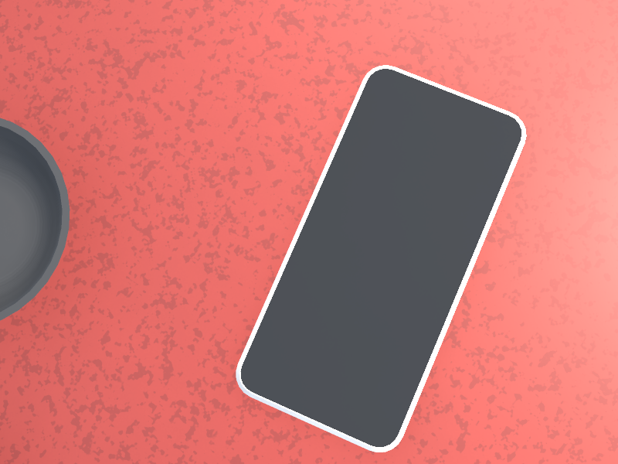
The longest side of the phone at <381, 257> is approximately six inches.
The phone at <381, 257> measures three inches across.
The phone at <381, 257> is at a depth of fifteen inches.
